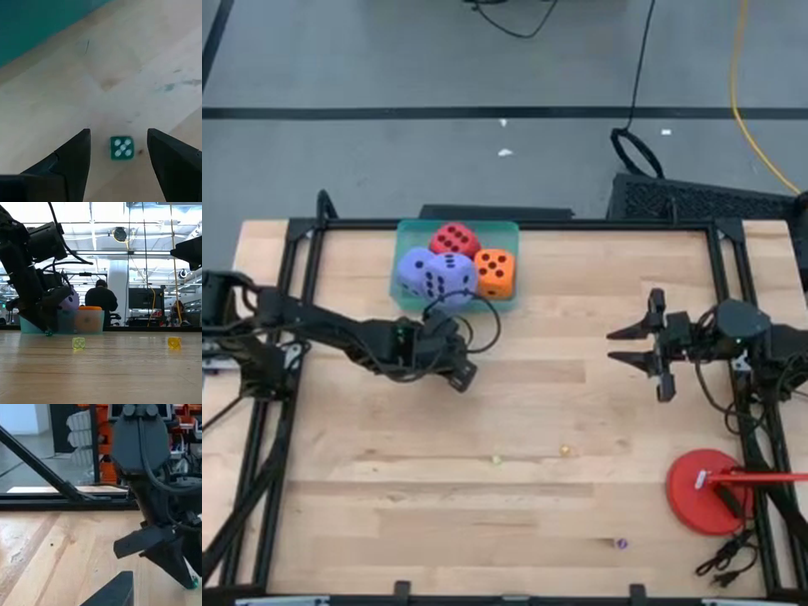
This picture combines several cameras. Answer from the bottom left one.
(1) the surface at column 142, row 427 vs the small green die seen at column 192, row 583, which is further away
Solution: Farther: the small green die seen at column 192, row 583
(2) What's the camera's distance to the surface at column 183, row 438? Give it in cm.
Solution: 221.4 centimeters or so.
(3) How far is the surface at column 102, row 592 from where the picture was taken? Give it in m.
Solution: Approximately 0.087 meters.
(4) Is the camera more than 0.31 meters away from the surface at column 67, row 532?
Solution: Yes.
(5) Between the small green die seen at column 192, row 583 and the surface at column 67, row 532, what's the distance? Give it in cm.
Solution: Estimated: 28.6 centimeters.
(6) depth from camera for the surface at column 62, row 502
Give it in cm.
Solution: Maybe 73.1 centimeters.
